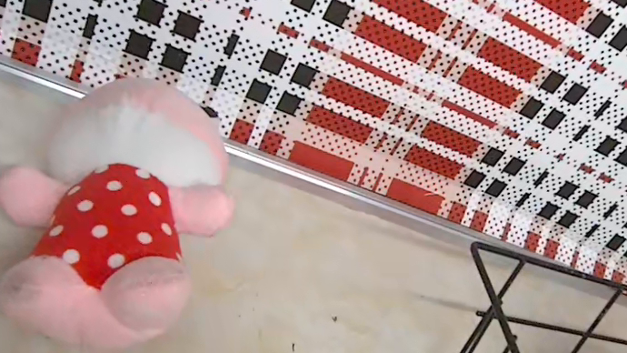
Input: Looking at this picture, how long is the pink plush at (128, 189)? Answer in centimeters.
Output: 16 centimetres.
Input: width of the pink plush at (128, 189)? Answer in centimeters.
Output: 11 centimetres.
